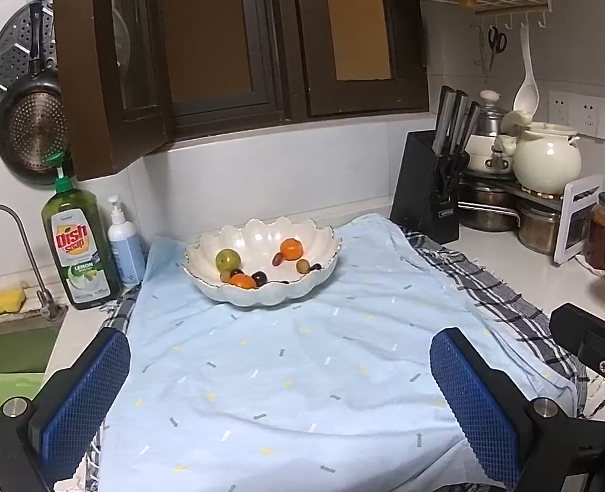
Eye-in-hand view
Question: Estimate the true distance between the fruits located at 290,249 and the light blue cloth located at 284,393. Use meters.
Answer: 0.340 m

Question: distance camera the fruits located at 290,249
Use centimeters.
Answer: 70.8 cm

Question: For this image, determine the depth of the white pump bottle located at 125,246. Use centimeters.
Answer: 63.2 cm

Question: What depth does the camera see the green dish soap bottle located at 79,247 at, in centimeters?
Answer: 56.2 cm

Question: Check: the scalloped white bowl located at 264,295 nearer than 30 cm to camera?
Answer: no

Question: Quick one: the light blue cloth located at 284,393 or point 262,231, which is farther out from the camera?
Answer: point 262,231

